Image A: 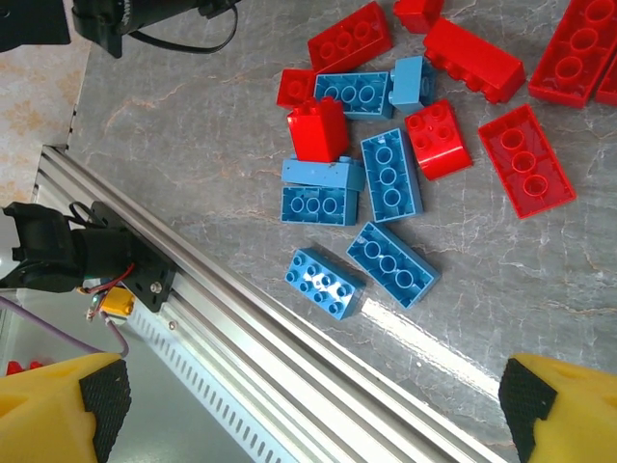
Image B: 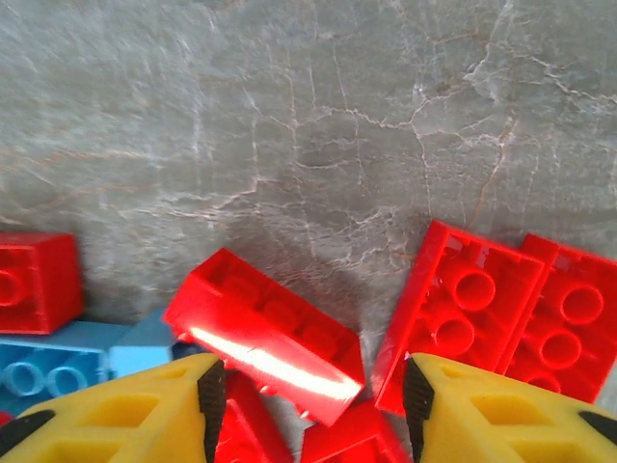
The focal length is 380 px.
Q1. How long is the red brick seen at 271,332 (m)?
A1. 0.063m.

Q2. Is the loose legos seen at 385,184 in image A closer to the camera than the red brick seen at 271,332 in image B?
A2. No.

